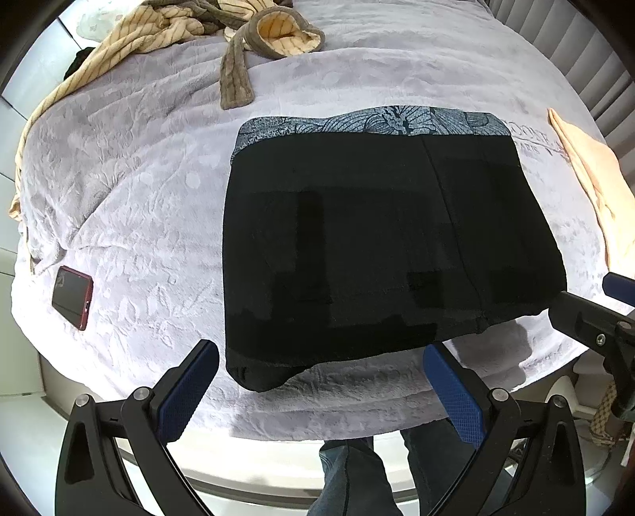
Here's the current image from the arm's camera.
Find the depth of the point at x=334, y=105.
9.7 in
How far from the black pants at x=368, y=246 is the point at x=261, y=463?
37.3 in
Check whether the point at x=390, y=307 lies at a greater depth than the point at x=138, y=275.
no
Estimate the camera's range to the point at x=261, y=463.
27.2 in
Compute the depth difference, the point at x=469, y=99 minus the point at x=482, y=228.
3.4 in
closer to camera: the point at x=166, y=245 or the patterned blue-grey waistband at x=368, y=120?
the patterned blue-grey waistband at x=368, y=120
